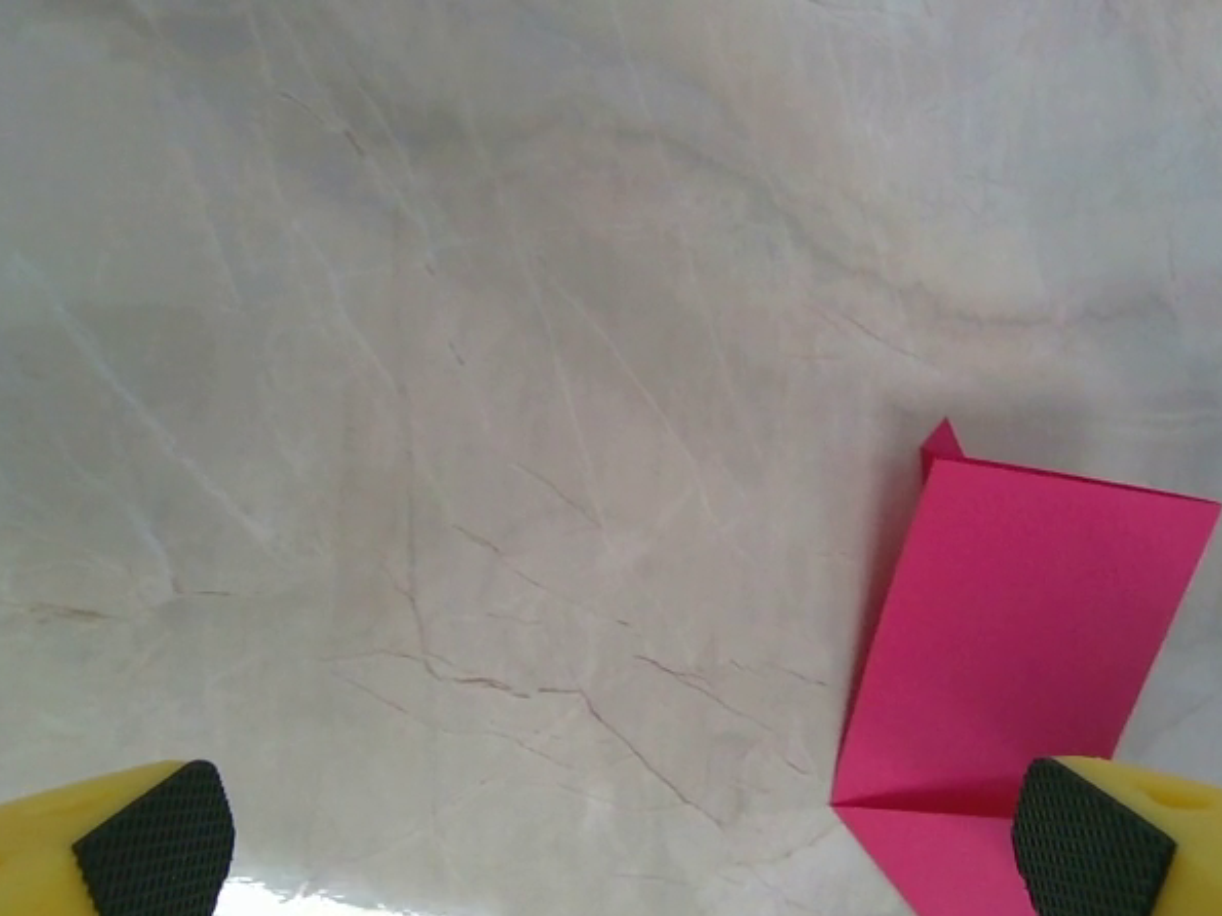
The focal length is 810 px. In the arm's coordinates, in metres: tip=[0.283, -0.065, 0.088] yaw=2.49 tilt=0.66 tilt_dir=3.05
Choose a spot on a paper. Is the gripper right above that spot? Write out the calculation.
Paper: at (1015, 637)
Spot straight below the gripper: (407, 644)
Offset right in the image ≈ 0.161 m
Offset up in the image ≈ -0.020 m
Image right, in the arm's axes = (cos(yaw), sin(yaw)) = (cos(2.49), sin(2.49)) = (-0.795, 0.606)
Image up, in the arm's axes = (-sin(yaw), cos(yaw)) = (-0.606, -0.795)
Move = offset right · image right + offset up · image up = 0.161 · (-0.795, 0.606) + (-0.020) · (-0.606, -0.795) = (-0.116, 0.113) m
Goal = tip + move = (0.283, -0.065) + (-0.116, 0.113) = (0.167, 0.048) m
Length of the move = √((-0.116)² + 0.113²) = 0.162 m
Lined up (within 0.02 m)? 0.162 ≥ 0.02, so no
